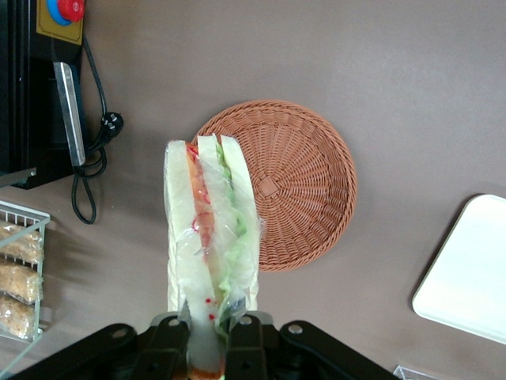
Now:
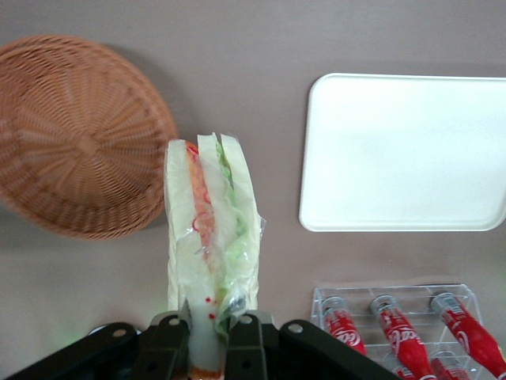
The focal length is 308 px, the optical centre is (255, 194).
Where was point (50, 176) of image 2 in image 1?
hidden
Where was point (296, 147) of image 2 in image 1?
[434, 242]
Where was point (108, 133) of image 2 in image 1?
[290, 183]
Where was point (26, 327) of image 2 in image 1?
[127, 315]
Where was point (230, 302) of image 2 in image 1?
moved
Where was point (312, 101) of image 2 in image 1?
[465, 211]
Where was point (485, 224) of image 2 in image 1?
out of view
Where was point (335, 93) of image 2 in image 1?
[487, 211]
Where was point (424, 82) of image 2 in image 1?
out of view
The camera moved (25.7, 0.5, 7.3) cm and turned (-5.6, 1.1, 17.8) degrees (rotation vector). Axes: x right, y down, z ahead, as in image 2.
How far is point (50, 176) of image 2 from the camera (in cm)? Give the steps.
In image 1: hidden, so can't triangulate
Depth by eye ~ 48.8 cm
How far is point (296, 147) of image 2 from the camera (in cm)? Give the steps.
In image 1: (434, 242)
Lens distortion: small
Corrected for the turn = (434, 242) rotated by (5.6, -1.1, -17.8) degrees = (427, 156)
Disparity in x = 427 - 296 = 131 px
Pixels from centre = 427 - 255 = 172 px
Depth = (focal length * move right - pixels from centre * move ahead) / disparity = (308 * 25.7 - 172 * 7.3) / 131 = (7915.6 - 1255.6) / 131 = 6660 / 131 = 50.8 cm
